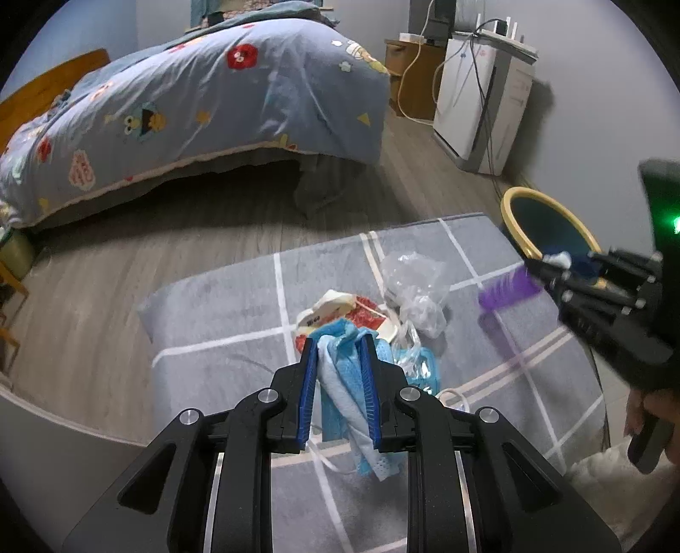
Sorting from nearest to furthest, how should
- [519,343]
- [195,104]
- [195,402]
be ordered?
1. [195,402]
2. [519,343]
3. [195,104]

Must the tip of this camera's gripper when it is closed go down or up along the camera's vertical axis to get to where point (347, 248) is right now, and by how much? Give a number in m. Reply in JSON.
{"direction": "up", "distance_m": 0.076}

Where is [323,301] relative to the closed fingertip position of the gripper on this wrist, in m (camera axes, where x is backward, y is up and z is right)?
(-0.107, 0.016, -0.015)

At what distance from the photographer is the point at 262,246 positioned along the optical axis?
64.3 cm

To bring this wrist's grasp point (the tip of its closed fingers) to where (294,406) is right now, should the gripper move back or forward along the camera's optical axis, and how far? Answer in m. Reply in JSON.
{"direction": "back", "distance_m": 0.057}

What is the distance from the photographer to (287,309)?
0.281 m

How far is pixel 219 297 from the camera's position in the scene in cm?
28.4

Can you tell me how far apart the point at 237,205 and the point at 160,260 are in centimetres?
29.1

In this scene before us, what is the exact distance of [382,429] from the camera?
6.3 cm

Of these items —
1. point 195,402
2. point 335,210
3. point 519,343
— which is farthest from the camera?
point 335,210

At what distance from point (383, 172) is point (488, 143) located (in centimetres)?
47.8

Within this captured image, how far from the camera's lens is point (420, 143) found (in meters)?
1.081

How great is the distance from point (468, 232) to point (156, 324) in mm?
451

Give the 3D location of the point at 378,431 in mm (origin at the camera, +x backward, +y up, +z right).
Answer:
(-64, -42, 11)

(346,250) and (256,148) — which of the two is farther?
(256,148)

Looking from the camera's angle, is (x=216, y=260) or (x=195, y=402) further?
(x=216, y=260)

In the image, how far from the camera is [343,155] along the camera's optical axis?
0.588 metres

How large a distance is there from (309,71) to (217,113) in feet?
0.786

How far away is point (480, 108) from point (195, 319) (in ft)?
3.527

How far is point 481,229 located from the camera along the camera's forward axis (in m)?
0.366

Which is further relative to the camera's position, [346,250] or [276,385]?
[346,250]

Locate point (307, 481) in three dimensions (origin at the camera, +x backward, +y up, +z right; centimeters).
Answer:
(-17.8, -17.4, -2.8)

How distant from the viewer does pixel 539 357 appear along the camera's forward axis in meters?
0.243

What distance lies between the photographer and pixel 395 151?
998 millimetres

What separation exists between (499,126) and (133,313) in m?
1.373

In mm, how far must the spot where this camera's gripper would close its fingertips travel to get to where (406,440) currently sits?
72

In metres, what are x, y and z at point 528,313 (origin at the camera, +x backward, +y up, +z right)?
(-0.279, -0.042, 0.248)
